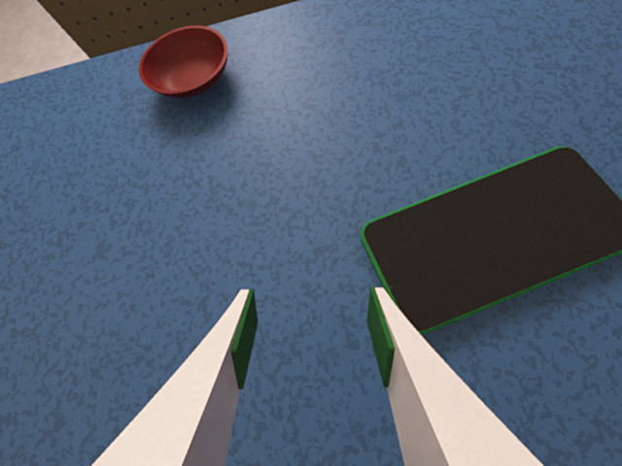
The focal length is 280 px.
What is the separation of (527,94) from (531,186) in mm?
86

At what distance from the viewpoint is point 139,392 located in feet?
0.554

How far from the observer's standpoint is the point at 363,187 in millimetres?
200

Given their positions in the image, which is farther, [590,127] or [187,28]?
[187,28]

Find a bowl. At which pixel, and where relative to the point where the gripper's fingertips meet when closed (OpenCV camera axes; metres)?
[184, 61], offset (-0.118, -0.187, 0.153)

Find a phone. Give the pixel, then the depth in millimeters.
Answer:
(495, 238), 169 millimeters

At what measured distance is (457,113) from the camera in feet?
0.698

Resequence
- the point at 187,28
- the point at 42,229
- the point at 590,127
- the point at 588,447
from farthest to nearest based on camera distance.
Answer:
the point at 187,28
the point at 42,229
the point at 590,127
the point at 588,447

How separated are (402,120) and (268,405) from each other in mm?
216

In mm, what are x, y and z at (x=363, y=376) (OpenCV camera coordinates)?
(30, 82, 159)

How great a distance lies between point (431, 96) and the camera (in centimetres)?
22.1

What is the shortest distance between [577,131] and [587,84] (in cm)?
4.5

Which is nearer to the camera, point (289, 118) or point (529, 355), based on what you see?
point (529, 355)

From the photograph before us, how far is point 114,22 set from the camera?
1.491 ft

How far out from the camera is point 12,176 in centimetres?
23.9

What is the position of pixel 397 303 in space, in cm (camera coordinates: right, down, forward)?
(5.1, 4.1, 16.3)

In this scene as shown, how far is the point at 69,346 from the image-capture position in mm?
183

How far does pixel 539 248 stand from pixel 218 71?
0.260 m

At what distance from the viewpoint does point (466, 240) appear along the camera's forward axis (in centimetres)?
17.1
